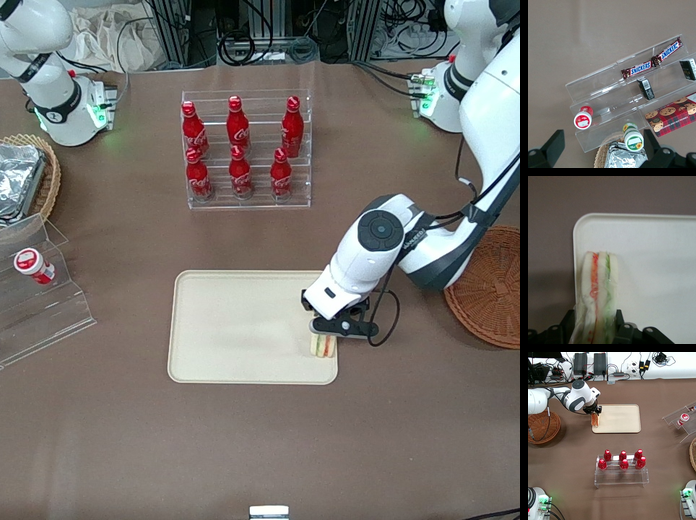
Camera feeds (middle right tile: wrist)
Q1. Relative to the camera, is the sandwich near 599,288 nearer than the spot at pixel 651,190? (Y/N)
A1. Y

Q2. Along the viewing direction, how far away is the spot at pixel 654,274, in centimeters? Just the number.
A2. 25.2

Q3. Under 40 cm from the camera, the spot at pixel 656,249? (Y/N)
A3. Y

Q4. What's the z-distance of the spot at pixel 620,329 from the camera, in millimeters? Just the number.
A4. 108

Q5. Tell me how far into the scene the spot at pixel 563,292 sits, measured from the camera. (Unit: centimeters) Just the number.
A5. 22.5

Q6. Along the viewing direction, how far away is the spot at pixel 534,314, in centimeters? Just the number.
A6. 21.7

